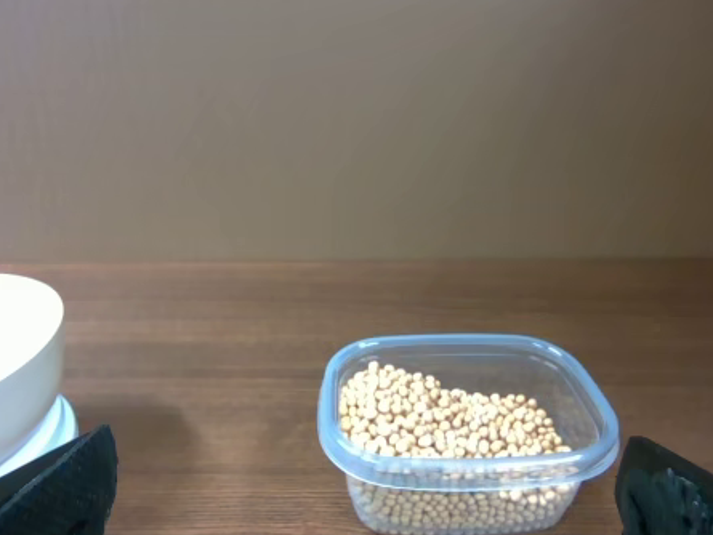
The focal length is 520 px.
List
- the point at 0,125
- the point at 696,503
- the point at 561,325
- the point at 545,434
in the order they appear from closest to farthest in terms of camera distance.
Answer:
1. the point at 696,503
2. the point at 545,434
3. the point at 561,325
4. the point at 0,125

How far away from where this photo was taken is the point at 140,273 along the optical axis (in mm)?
602

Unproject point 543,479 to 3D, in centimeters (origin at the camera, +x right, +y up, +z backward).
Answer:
(8.9, -10.1, -24.3)

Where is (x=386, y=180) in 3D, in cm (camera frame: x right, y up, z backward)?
(3.5, 10.1, -60.1)

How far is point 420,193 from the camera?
60.8cm

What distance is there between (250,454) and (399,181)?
0.359 meters

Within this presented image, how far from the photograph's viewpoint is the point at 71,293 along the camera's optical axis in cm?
55.2

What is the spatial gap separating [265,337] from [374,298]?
0.419ft

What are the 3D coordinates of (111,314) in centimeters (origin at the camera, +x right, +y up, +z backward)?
(-24.0, -4.6, -51.4)

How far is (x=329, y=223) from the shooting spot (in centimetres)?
62.0

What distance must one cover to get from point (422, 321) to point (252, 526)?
261 mm

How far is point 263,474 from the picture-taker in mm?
332

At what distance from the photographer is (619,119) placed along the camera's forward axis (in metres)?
0.579

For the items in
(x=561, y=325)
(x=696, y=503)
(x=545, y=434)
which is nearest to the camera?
(x=696, y=503)

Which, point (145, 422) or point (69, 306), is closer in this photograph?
point (145, 422)

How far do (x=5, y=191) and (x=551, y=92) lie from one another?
2.039ft

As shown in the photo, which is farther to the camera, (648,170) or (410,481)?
(648,170)

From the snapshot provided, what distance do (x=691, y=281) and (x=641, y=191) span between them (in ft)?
0.391

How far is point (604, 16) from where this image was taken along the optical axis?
53.4 cm

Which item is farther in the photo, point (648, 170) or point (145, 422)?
point (648, 170)

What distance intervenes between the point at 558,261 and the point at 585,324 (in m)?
0.153

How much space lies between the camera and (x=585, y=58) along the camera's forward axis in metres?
0.551

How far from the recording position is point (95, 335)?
0.480 m
